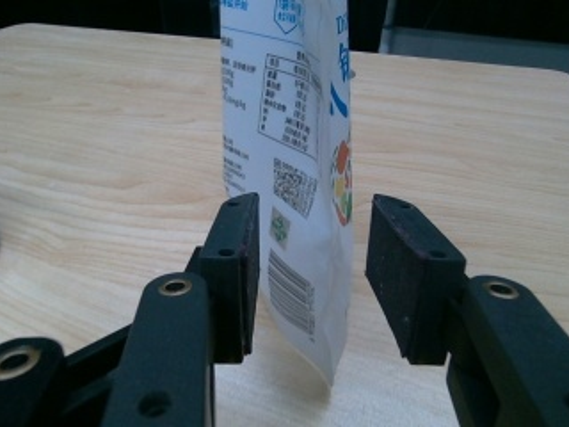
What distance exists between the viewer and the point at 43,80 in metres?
0.424

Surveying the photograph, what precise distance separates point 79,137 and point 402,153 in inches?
10.39

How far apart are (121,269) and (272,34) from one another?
0.503ft

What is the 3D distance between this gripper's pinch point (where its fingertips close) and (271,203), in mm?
23

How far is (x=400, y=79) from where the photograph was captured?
410mm

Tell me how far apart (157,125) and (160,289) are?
11.60 inches

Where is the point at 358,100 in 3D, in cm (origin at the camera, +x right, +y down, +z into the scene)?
(7.1, -10.8, 37.0)

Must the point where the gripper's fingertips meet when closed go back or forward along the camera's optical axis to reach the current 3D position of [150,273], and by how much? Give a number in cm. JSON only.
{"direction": "forward", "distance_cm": 9.2}

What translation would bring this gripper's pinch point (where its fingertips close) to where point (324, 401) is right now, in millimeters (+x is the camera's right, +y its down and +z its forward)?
(7, 65, 38)

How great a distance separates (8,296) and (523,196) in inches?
12.01

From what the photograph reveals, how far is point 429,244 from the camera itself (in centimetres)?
8.1

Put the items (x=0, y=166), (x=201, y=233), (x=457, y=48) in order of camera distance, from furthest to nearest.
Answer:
(x=457, y=48) > (x=0, y=166) > (x=201, y=233)

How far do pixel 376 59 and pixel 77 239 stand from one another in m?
0.383

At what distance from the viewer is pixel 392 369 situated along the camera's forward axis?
0.160m

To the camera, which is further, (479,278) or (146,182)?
(146,182)

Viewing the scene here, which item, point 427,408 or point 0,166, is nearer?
point 427,408

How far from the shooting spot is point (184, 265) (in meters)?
0.207

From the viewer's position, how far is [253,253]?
3.53 inches

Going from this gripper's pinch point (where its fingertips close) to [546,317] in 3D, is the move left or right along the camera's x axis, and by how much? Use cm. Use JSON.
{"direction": "right", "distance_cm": 3.4}

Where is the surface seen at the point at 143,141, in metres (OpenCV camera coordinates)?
(-0.116, -0.059, 0.315)

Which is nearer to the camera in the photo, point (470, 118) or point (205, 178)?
point (205, 178)

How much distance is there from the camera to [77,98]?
38.5cm

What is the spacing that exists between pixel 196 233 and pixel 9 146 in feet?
0.666

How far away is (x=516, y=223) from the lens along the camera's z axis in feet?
0.754

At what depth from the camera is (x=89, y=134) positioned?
1.066ft

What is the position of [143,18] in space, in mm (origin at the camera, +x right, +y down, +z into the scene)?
(-515, -710, 1398)

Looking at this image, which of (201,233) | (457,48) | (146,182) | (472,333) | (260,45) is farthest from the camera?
(457,48)
